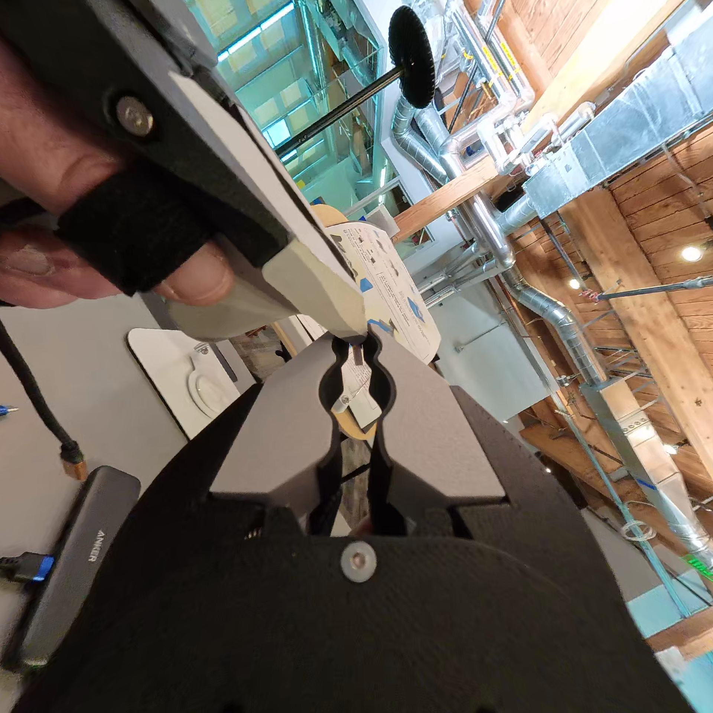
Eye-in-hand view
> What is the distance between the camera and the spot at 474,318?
Looks like 181.8in.
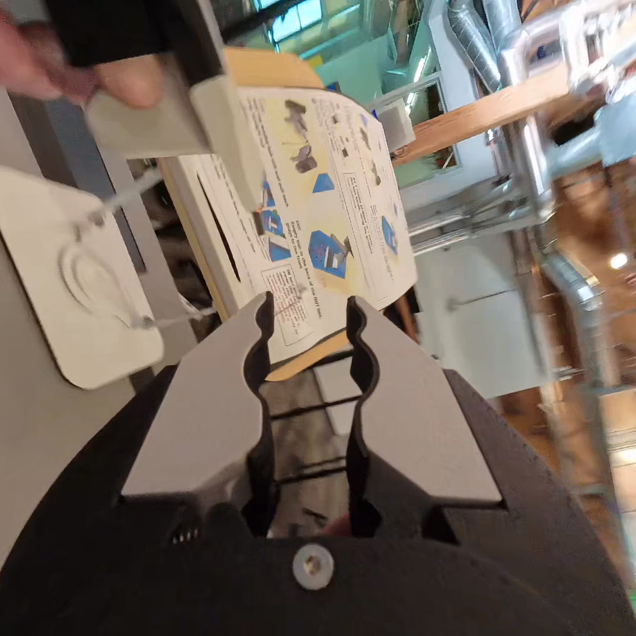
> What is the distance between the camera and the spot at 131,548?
Looks like 2.1in.
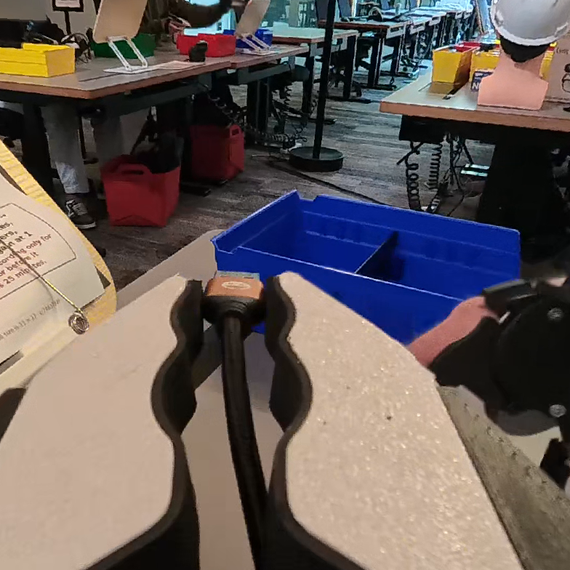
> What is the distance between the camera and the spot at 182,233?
Looks like 114.6in.
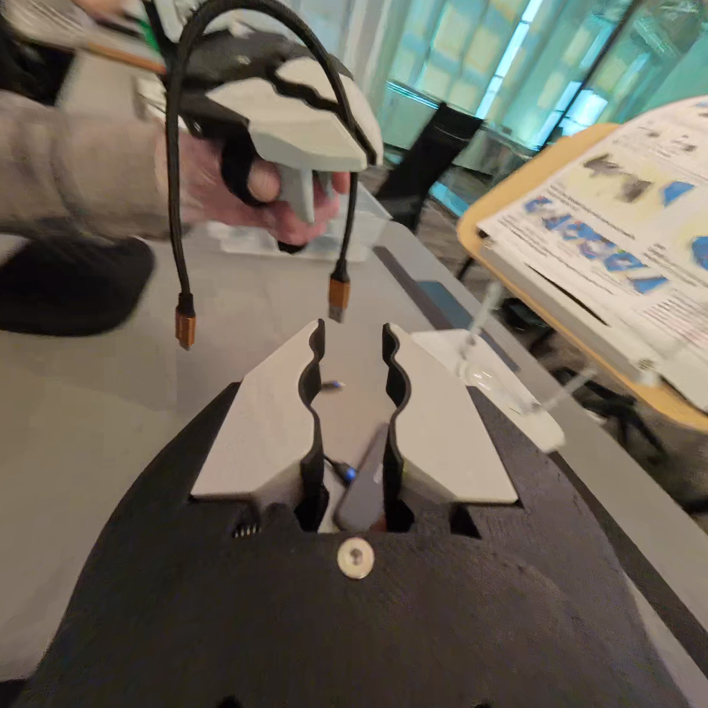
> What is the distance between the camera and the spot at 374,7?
Looks like 148.3in.
